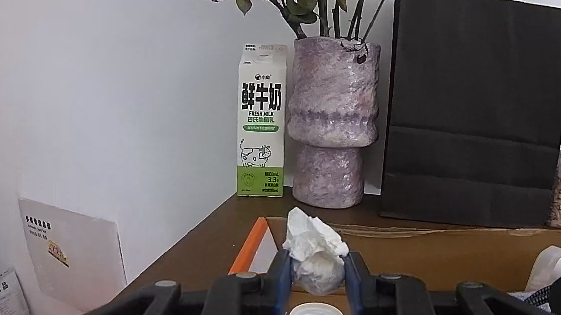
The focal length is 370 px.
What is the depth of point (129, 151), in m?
0.711
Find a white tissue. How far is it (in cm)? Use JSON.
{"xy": [315, 247], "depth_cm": 13.9}
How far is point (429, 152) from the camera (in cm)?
49.2
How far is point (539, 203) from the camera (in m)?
0.470
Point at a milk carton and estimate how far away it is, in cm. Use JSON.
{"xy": [263, 63], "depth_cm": 52.4}
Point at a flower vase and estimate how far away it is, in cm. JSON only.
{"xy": [332, 108], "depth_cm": 48.8}
